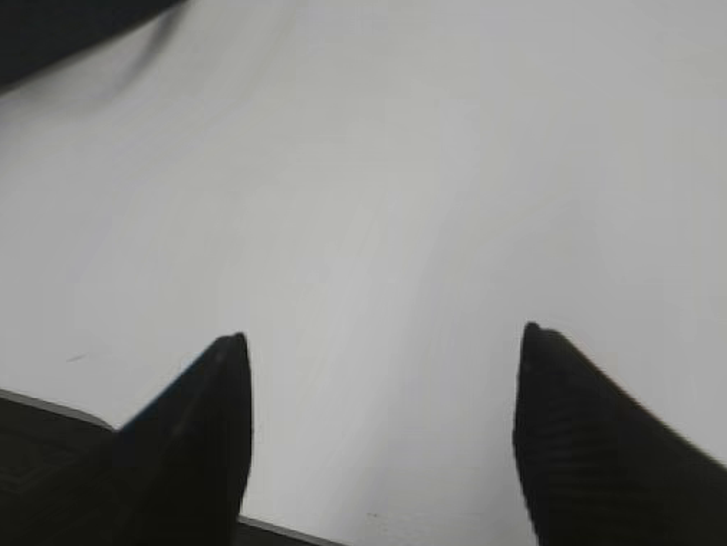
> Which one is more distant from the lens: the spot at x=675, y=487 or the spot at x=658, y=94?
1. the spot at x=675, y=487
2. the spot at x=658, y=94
2
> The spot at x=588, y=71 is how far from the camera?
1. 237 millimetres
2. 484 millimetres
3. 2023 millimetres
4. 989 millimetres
2
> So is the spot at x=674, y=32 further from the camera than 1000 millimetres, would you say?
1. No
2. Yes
1
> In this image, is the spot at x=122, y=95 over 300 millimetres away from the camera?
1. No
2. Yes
2
